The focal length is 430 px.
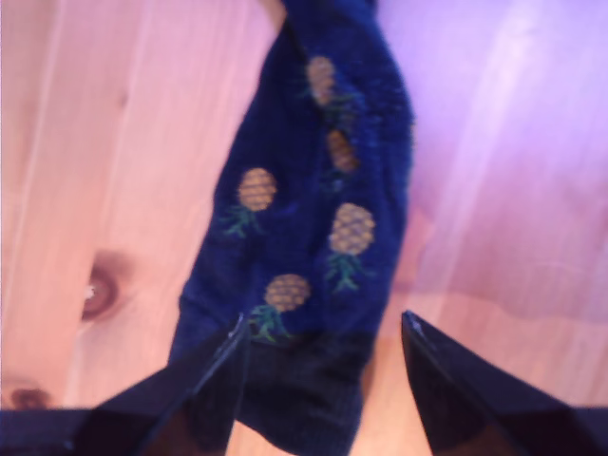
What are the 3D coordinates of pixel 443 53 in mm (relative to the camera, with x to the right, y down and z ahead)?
(44, -60, 145)

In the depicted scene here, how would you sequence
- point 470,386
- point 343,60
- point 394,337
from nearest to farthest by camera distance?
1. point 470,386
2. point 343,60
3. point 394,337

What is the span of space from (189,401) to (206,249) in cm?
8.0

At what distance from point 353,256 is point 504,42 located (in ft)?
0.28

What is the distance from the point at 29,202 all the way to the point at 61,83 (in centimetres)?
5.8

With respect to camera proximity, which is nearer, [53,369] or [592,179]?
[592,179]

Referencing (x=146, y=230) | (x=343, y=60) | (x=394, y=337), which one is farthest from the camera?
(x=146, y=230)

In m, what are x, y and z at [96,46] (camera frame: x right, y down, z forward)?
(-0.093, -0.082, 0.188)

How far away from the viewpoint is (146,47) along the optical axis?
0.592 feet

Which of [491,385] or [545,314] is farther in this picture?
[545,314]

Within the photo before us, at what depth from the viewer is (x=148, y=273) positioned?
0.607 ft

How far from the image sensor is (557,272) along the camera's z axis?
137 millimetres

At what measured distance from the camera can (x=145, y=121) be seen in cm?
18.2

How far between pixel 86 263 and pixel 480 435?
176 millimetres

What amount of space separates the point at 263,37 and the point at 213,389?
0.421 ft

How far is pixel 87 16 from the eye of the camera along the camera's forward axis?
189 mm

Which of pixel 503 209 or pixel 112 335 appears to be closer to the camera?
pixel 503 209

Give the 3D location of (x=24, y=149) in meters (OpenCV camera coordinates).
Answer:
(-0.135, -0.039, 0.204)

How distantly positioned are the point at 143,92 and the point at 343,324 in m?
0.13

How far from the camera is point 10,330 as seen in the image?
0.694 feet

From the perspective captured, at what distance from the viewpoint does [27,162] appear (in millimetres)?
203

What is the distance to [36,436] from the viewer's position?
0.05 meters

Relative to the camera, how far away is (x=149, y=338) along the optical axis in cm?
18.6
